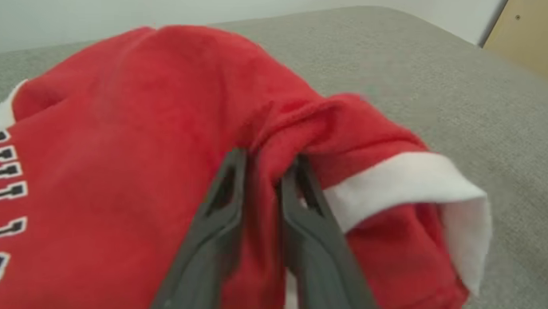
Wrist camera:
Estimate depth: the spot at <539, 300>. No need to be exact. I'd say 22 cm.
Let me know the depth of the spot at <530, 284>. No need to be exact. Close to 23 cm.
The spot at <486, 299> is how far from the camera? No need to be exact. Maybe 21 cm.
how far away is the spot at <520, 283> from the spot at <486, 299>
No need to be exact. About 3 cm, straight-line.
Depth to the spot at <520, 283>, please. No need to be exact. 23 cm.
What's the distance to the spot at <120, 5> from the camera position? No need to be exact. 48 cm from the camera.
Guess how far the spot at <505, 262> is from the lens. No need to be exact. I'd estimate 24 cm.
